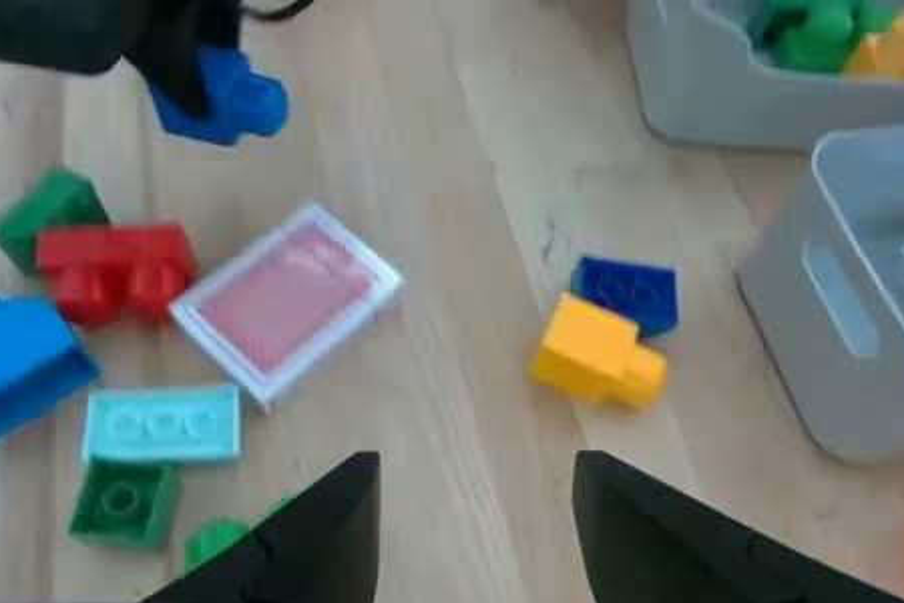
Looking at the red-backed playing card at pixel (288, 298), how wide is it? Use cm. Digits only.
9.1
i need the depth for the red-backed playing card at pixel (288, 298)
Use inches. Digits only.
12.0
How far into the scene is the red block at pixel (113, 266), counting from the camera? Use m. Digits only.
0.295
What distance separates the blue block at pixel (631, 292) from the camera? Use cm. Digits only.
31.3
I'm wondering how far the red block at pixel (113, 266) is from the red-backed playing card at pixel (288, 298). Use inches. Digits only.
3.1
